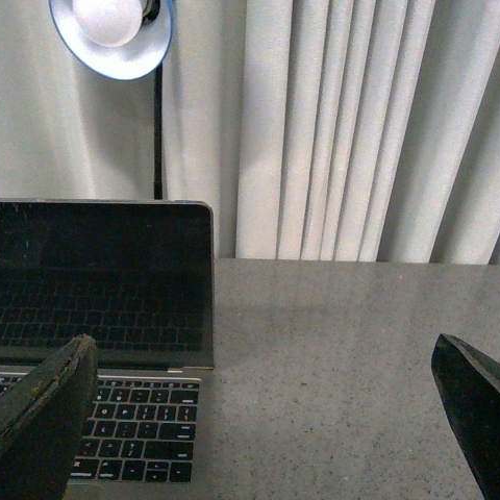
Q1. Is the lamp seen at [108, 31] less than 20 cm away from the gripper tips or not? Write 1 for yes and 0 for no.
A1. 0

